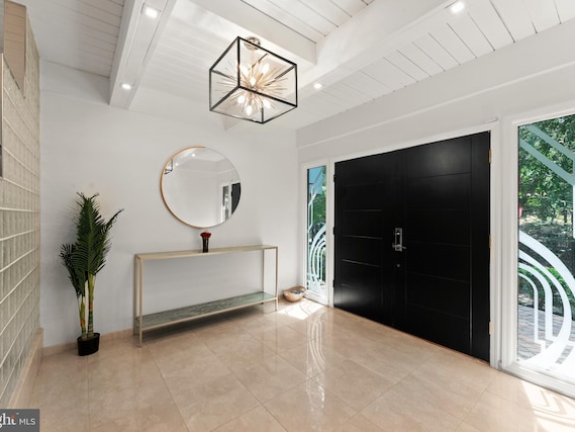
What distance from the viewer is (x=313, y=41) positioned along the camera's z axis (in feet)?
7.18

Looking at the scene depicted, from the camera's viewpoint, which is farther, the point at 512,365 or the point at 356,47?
the point at 512,365

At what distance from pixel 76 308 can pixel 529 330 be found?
413 cm

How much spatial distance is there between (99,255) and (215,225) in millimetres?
1320

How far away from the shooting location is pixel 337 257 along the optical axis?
3.89 metres

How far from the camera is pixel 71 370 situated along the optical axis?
2333 millimetres

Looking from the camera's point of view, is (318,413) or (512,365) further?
(512,365)

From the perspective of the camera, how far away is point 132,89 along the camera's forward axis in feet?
8.24

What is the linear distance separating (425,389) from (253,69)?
2.60 meters

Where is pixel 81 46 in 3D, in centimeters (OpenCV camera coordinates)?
(-176, -145, 238)

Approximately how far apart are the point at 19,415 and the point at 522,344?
3.53m

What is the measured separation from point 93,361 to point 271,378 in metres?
1.62

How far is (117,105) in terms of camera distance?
2933 mm

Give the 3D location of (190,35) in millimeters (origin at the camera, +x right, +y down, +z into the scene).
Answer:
(-735, -1369, 2101)

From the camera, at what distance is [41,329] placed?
2565 mm

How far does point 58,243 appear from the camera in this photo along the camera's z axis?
267 cm

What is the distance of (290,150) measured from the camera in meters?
4.41

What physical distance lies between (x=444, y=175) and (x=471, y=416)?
6.54ft

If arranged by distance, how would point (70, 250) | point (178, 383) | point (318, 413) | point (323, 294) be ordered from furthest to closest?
1. point (323, 294)
2. point (70, 250)
3. point (178, 383)
4. point (318, 413)

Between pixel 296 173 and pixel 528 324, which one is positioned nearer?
pixel 528 324

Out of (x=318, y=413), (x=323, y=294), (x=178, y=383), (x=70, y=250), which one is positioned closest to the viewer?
(x=318, y=413)

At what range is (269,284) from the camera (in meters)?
4.11

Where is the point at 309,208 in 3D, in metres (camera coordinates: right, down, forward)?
(0.36, -0.11, 4.39)
